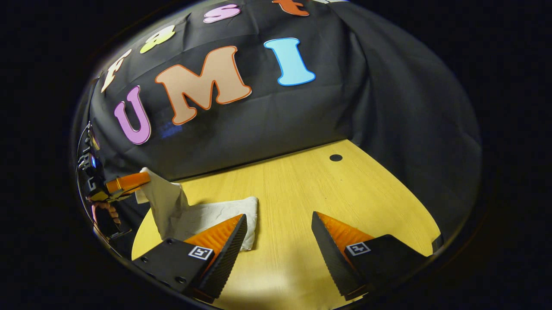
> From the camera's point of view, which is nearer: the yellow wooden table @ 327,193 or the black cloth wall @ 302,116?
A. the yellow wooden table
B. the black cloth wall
A
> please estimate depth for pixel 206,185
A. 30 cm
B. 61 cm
B
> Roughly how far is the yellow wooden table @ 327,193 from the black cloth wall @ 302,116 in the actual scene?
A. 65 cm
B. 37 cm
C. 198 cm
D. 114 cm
B
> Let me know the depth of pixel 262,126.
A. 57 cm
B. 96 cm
A
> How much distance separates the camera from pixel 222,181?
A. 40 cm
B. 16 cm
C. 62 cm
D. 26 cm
C
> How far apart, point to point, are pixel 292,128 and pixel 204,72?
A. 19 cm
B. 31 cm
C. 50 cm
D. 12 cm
C
